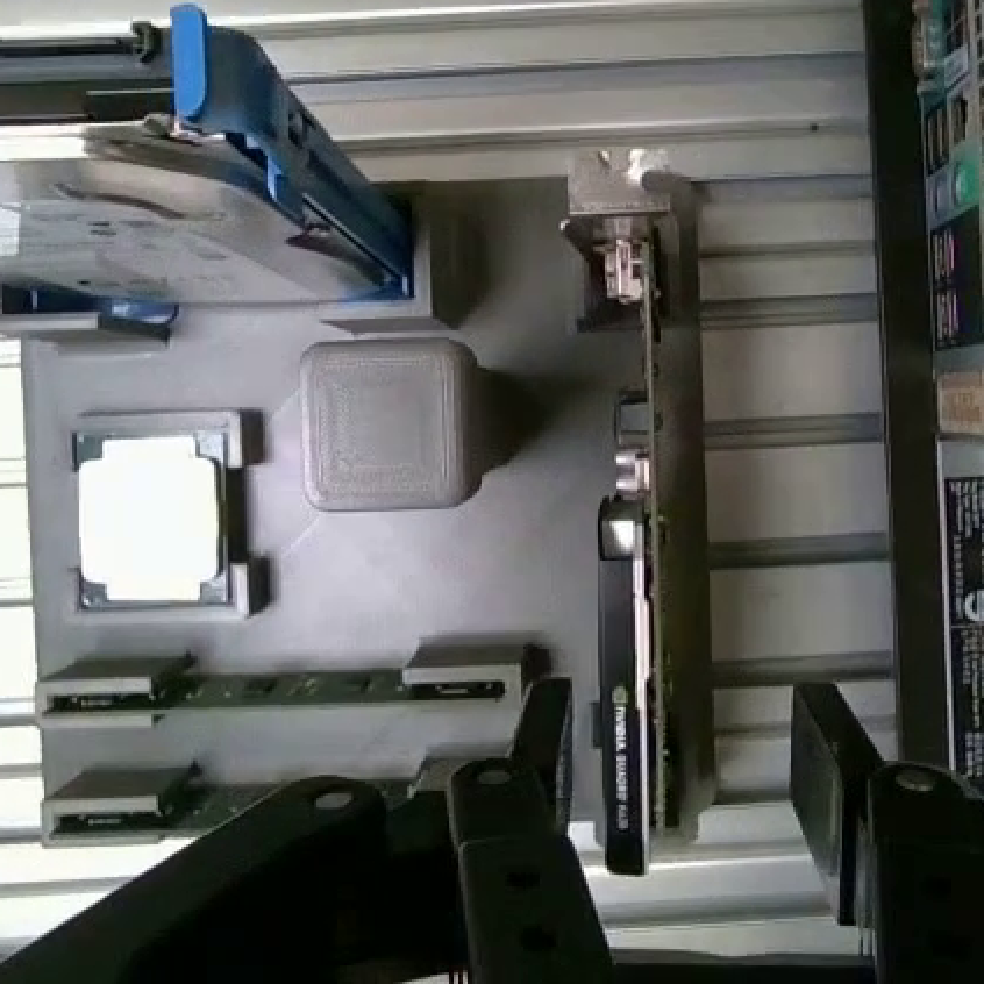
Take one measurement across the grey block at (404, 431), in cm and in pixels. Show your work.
Actual span ≈ 2.9 cm
Opposite edges: (399, 335), (409, 509)
Span in pixels = sqrt((409 - 399)^2 + (509 - 335)^2) = 174 px
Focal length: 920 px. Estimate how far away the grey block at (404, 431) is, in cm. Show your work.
Depth = focal length * actual span / span in pixels = 920 * 2.9 / 174 = 15.3 cm
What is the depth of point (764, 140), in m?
0.298
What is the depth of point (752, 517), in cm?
29.9
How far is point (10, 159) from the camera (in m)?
0.144
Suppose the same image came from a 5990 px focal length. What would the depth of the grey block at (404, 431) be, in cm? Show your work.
Depth = focal length * actual span / span in pixels = 5990 * 2.9 / 174 = 99.8 cm
